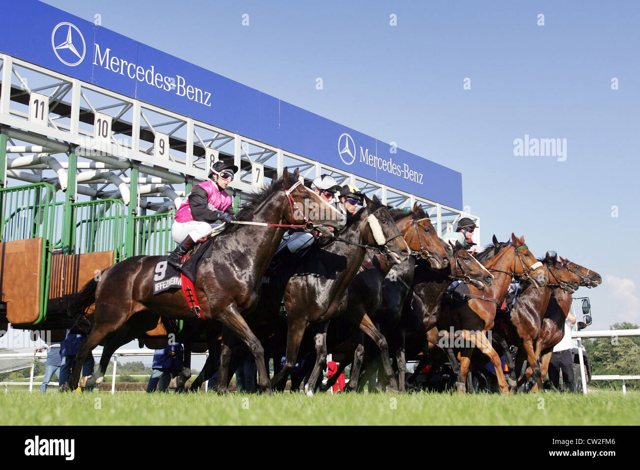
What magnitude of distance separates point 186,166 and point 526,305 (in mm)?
7994

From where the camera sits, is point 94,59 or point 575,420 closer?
point 575,420

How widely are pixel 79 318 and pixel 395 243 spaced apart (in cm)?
388

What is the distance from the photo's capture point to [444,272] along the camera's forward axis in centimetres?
851

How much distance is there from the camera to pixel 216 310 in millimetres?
6188

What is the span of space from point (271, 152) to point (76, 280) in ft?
31.3

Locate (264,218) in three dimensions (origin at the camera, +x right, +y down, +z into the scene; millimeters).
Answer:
(-588, -180, 6621)

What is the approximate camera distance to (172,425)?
3316mm

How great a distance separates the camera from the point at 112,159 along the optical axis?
492 inches

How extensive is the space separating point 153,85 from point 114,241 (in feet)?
20.7

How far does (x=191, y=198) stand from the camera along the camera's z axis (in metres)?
6.75

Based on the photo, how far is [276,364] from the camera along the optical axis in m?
9.66

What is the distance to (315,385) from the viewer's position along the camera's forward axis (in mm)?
6590

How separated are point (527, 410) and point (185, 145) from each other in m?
13.0

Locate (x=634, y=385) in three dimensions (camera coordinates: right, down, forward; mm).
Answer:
(6067, 2898, 12008)

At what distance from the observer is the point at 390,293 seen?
7.98 metres

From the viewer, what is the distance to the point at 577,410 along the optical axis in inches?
171

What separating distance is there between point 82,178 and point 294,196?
7.84 metres

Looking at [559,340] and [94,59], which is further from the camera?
[94,59]
